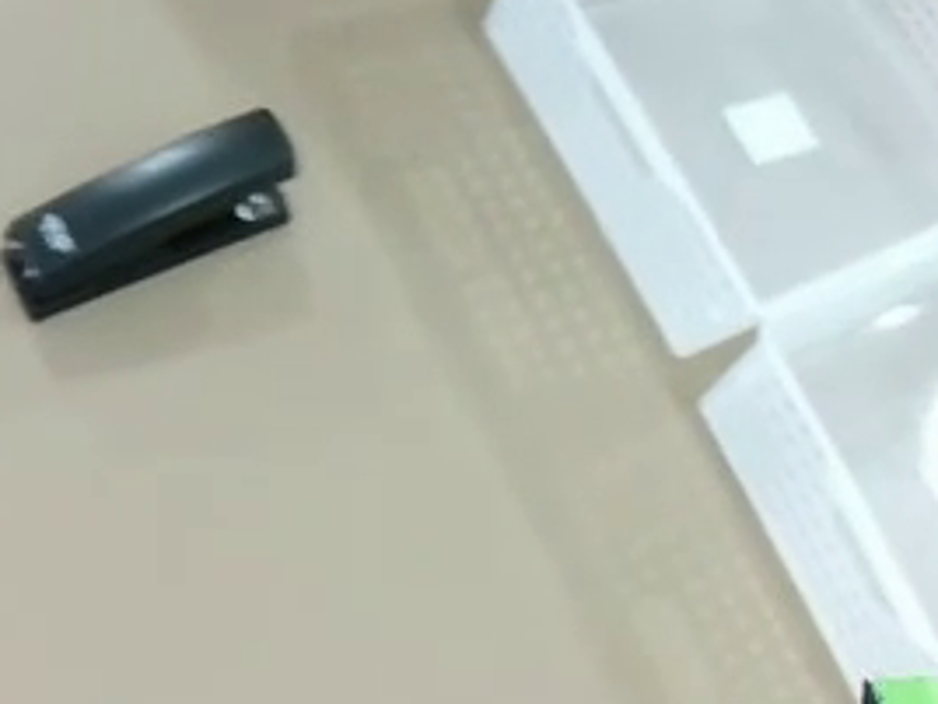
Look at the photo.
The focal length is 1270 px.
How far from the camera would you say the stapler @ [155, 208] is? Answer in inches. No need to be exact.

Maybe 18 inches.

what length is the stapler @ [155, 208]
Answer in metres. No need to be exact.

It's about 0.12 metres long.

